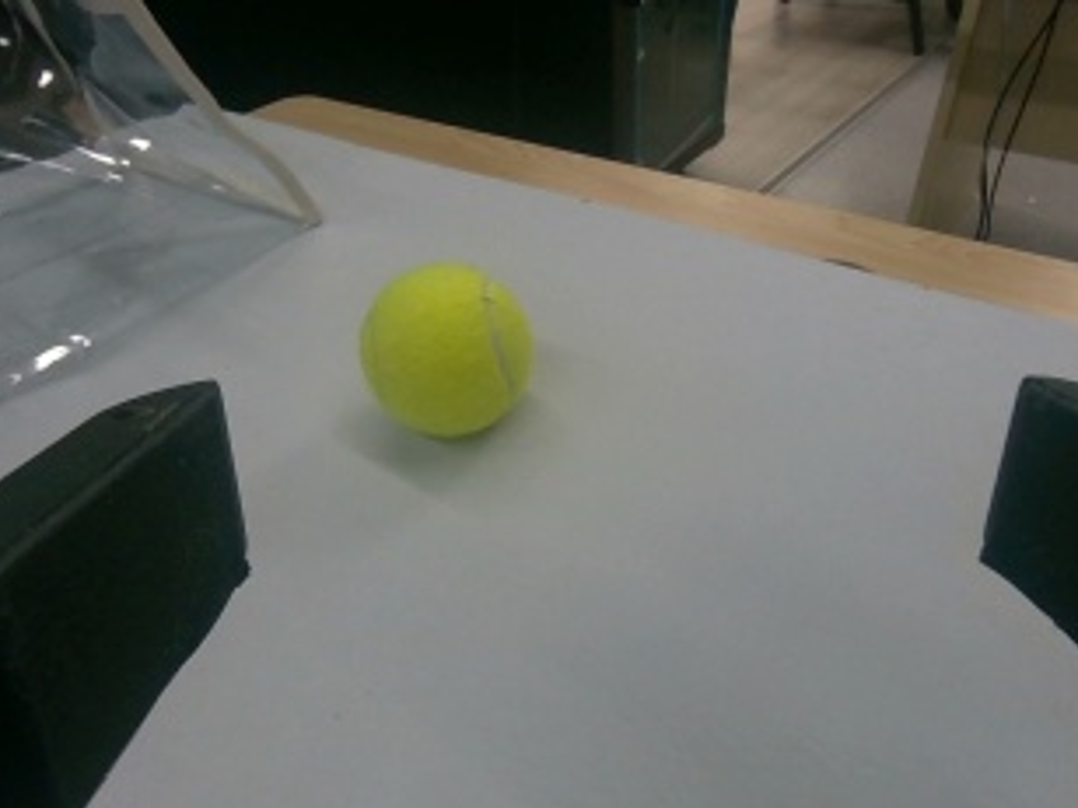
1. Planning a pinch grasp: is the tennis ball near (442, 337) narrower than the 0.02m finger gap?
No
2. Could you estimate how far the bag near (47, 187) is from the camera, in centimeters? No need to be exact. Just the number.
53
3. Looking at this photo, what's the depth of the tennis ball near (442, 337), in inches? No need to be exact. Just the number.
11
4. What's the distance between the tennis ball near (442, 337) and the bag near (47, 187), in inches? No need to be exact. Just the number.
17
